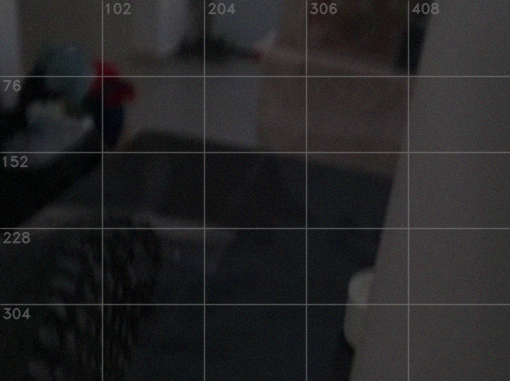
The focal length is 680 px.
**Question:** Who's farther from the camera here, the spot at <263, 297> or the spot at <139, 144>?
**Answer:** Comparing the spot at <263, 297> with the spot at <139, 144>, the object at greater depth is the spot at <139, 144>.

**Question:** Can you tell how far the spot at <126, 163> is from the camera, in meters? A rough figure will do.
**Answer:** Looking through the camera, the spot at <126, 163> is about 0.68 m away.

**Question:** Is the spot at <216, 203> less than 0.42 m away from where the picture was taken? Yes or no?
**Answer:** no

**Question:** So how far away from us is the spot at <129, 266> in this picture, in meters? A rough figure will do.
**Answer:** The distance between the lens and the spot at <129, 266> is 0.10 m.

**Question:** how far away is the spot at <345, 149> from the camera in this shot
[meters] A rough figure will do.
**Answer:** The spot at <345, 149> sits 1.20 m from the camera.

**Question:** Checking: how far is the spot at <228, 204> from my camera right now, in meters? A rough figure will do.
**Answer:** In this image, the depth of the spot at <228, 204> is roughly 0.61 m.

